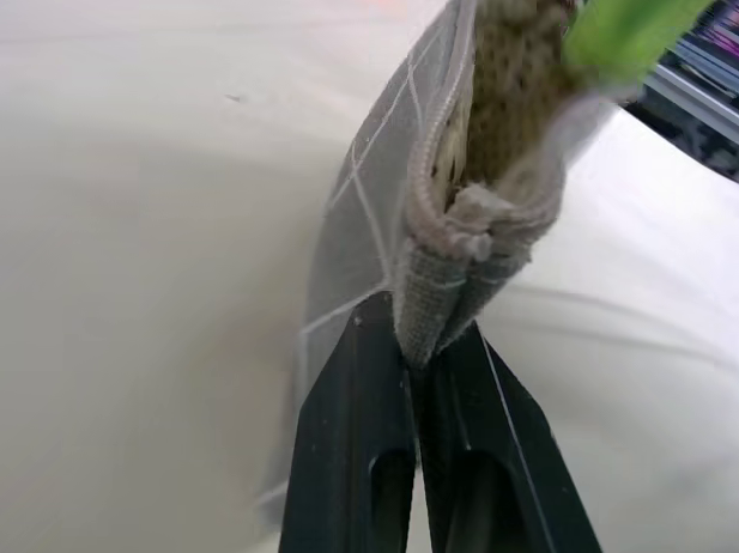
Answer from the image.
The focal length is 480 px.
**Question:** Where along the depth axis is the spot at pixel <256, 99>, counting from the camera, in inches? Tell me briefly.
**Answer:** Looking through the camera, the spot at pixel <256, 99> is about 10.8 inches away.

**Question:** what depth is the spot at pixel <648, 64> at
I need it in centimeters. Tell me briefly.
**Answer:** The spot at pixel <648, 64> is at a depth of 8.3 centimeters.

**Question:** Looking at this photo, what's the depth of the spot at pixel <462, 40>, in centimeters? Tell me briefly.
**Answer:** From the lens, the spot at pixel <462, 40> is about 9.4 centimeters away.

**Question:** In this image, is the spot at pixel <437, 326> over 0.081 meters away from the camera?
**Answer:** No.

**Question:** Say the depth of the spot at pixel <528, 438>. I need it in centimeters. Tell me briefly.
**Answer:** The spot at pixel <528, 438> has a depth from the camera of 6.1 centimeters.

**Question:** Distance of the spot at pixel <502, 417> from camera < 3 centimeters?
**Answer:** No.

